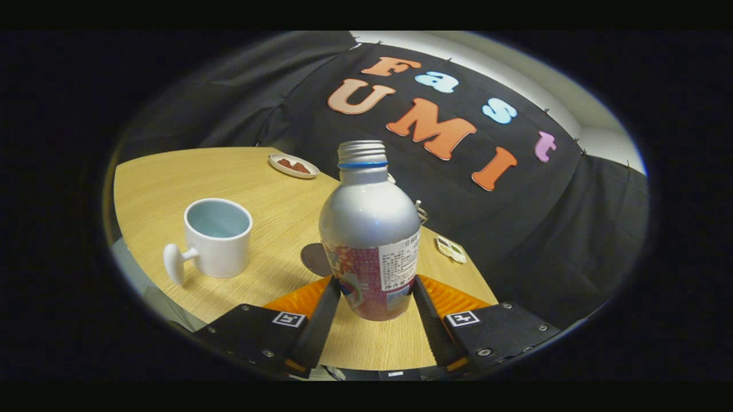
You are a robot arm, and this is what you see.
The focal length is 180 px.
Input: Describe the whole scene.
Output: A wide fisheye view shows a light wooden table with a white mug on the left, a plate with something reddish-brown on it further back, and a few other small items. A silver and purple bottle without a cap is in the middle, between the two fingers of a gripper. Behind the table hangs a black curtain with colourful letters spelling "Fast UMI".
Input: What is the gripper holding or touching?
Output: A silver and purple bottle
Input: As seen in the photo, which lies farther from the camera: the spot at pixel (x=254, y=167) or the spot at pixel (x=434, y=197)? Answer in JSON.
Output: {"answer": "spot at pixel (x=434, y=197)"}
Input: I need to know: is the point near (x=315, y=258) over 0.1 meters from the camera? Answer in JSON.
Output: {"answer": true}
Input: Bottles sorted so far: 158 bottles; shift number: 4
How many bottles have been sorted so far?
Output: 158 bottles have been sorted so far.
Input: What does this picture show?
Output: It shows a gripper with a metallic bottle between its fingers over a wooden table, with a white mug nearby and large colourful letters on a black backdrop.
Input: Quick one: depth of the spot at pixel (x=422, y=82), in metres? Answer in JSON.
Output: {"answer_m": 0.693}
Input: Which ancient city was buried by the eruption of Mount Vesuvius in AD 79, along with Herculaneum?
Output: Pompeii
